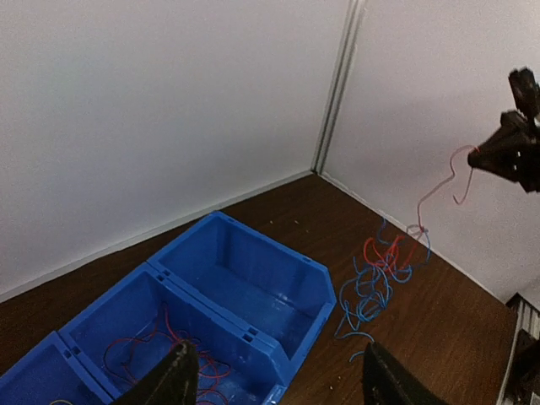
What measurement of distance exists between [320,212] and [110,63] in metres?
0.553

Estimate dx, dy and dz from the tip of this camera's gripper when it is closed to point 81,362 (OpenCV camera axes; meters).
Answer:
(-0.207, 0.106, 0.127)

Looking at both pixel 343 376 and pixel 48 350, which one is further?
pixel 343 376

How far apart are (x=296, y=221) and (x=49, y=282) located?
53.8 cm

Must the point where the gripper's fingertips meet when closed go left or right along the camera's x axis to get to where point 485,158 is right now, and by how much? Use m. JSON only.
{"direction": "right", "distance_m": 0.248}

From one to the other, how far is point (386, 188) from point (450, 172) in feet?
0.645

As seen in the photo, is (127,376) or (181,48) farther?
(181,48)

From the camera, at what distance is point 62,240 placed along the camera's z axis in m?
0.419

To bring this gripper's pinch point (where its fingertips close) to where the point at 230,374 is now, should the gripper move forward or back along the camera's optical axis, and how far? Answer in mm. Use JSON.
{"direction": "forward", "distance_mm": 254}

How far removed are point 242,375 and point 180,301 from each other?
0.137 meters

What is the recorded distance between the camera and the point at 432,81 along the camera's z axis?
1.830ft

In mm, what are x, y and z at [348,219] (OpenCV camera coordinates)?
(174, 21, 686)

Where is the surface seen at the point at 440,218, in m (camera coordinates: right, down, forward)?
(0.427, 0.018, 0.659)

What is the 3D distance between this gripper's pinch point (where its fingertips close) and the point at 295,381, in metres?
0.327

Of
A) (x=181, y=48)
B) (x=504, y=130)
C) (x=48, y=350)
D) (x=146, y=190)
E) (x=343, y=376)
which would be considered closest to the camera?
(x=48, y=350)

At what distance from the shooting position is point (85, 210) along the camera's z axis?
43.2 cm

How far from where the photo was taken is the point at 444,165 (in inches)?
24.08

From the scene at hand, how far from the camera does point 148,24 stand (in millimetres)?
341

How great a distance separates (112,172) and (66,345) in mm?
307

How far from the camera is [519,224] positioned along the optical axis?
1.654 feet

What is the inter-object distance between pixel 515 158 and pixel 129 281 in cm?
50.0

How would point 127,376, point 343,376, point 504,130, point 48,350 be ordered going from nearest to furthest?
point 48,350 → point 504,130 → point 127,376 → point 343,376

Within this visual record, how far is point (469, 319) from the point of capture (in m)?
0.476

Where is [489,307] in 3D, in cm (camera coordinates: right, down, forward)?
(49.2, 22.3, 50.6)

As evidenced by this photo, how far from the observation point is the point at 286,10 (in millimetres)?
493

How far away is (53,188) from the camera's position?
366 mm

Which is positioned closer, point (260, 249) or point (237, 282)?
point (260, 249)
